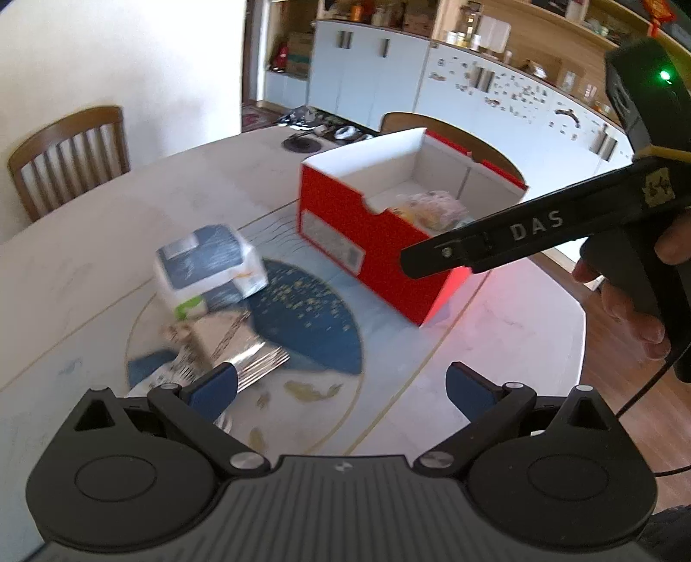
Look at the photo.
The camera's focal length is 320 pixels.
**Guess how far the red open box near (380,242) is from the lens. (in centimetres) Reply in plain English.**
The range from the camera to the red open box near (380,242) is 32.3 centimetres.

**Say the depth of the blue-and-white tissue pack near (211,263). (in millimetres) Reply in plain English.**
The estimated depth of the blue-and-white tissue pack near (211,263) from the camera is 299 millimetres.

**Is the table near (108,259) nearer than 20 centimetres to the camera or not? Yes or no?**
No

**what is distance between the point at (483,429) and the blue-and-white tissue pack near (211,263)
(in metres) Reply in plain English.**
The segment joining the point at (483,429) and the blue-and-white tissue pack near (211,263) has a length of 0.291 metres.

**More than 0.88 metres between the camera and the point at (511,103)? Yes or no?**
Yes

